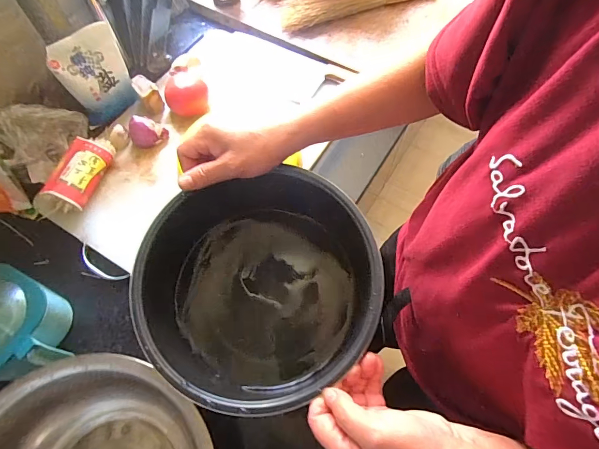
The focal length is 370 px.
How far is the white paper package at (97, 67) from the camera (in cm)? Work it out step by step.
Edges: (72, 33), (115, 118)
Physical size ≈ 16.2 cm
Apparent size = √((115 - 72)² + (118 - 33)²) = 95 px
Distance from the camera = focal length × physical size / apparent size = 370 × 16.2 / 95 = 63.1 cm
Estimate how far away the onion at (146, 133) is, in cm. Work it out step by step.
Edges: (128, 132), (168, 132)
Physical size ≈ 6.8 cm
Apparent size = 168 - 128 = 40 px
Distance from the camera = focal length × physical size / apparent size = 370 × 6.8 / 40 = 62.9 cm
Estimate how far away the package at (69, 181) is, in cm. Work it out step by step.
Edges: (100, 140), (48, 216)
Physical size ≈ 14.6 cm
Apparent size = √((100 - 48)² + (216 - 140)²) = 92 px
Distance from the camera = focal length × physical size / apparent size = 370 × 14.6 / 92 = 58.7 cm
